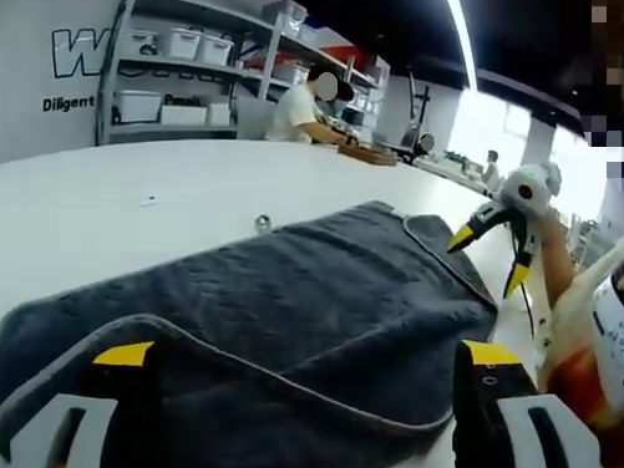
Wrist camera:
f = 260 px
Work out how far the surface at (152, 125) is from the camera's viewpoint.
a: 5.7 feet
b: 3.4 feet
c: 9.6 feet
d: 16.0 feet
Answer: a: 5.7 feet
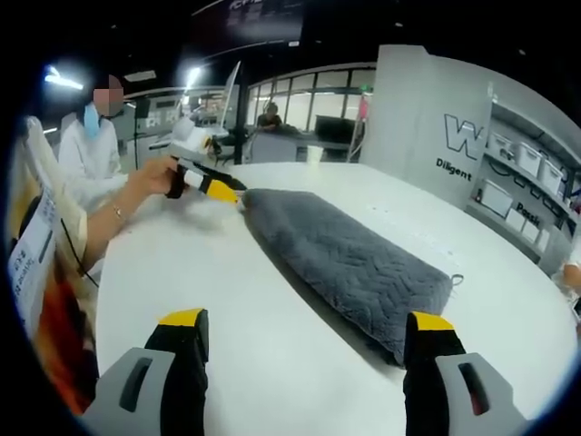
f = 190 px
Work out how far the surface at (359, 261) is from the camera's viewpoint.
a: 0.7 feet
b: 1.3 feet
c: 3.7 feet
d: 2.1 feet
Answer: a: 0.7 feet
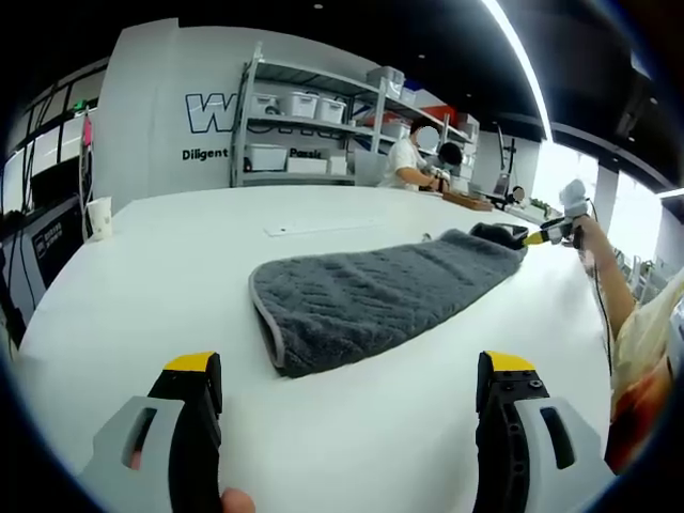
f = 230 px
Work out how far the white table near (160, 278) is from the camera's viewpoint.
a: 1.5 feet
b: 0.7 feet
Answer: b: 0.7 feet
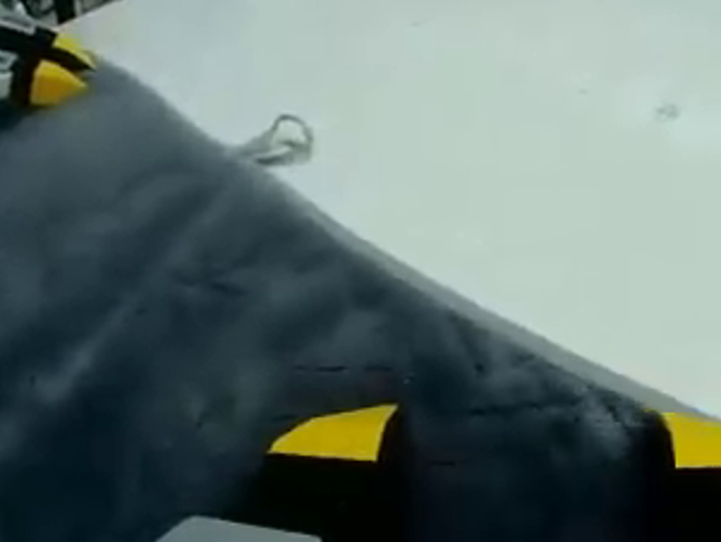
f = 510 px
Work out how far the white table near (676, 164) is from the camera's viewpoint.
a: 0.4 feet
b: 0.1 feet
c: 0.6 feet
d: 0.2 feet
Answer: c: 0.6 feet
